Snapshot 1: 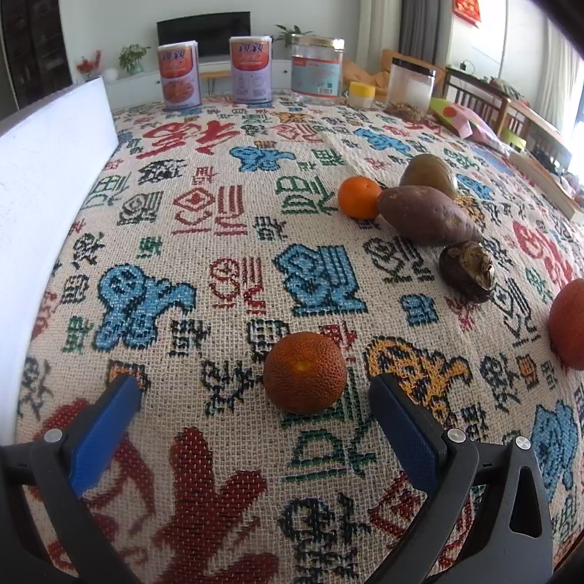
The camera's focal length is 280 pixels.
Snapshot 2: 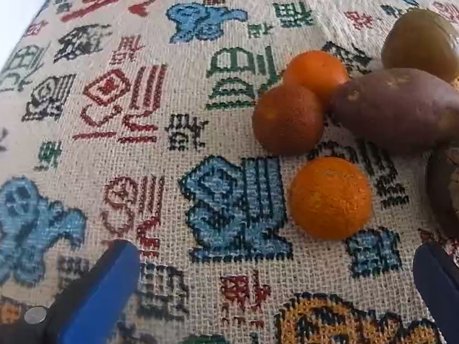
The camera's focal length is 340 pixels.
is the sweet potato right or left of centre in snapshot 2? Right.
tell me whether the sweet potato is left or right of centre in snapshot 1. Right.
